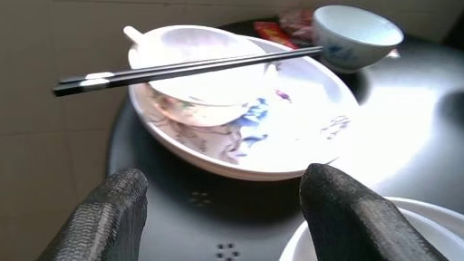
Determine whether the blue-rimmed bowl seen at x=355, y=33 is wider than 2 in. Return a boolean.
true
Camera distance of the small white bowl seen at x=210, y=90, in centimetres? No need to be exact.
I'd say 31 cm.
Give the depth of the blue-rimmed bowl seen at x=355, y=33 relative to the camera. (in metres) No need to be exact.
That's 0.43 m.
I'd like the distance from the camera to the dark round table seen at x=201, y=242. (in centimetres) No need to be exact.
26 cm or so.
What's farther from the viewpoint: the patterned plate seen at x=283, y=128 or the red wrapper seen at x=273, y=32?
The red wrapper, it's more distant.
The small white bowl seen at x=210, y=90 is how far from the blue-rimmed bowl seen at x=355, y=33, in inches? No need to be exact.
About 9 in.
